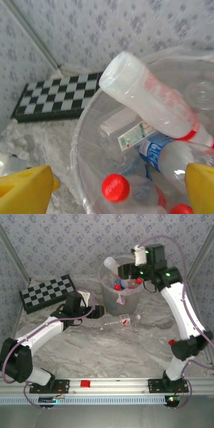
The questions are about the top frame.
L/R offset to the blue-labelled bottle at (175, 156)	7.6 cm right
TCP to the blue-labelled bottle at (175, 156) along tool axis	11.2 cm
